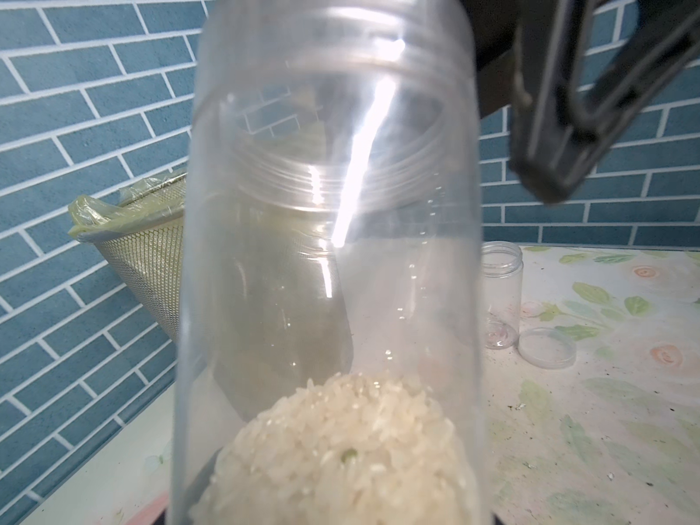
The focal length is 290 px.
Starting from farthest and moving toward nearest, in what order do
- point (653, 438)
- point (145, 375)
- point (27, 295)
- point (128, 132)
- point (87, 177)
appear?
point (145, 375) → point (128, 132) → point (87, 177) → point (27, 295) → point (653, 438)

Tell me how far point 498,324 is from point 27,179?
628 millimetres

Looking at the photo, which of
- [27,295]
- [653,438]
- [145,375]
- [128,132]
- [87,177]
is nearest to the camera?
[653,438]

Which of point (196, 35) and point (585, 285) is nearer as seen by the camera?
point (585, 285)

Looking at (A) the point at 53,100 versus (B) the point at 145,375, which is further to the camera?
(B) the point at 145,375

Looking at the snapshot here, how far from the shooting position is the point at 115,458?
0.374 metres

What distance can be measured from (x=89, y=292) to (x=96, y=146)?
0.664 ft

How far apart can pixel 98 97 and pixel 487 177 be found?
2.183ft

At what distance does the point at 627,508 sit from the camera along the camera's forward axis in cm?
24.2

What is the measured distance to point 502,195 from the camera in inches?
24.34

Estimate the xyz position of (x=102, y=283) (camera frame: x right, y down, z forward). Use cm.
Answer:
(-38.5, 3.0, 42.3)

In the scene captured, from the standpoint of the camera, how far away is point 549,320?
1.374 ft

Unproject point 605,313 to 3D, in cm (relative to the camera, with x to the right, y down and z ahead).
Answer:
(32.9, 6.4, 41.0)

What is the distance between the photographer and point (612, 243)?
1.871 ft

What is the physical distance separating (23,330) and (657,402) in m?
0.739

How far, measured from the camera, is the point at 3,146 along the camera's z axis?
331mm

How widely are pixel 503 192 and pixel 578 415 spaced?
0.413 metres

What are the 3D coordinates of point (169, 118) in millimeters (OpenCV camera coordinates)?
(-309, -228, 488)

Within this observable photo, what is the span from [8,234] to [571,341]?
2.317 feet

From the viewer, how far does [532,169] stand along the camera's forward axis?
0.075m

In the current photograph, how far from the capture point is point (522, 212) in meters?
0.614

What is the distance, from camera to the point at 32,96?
0.351 m
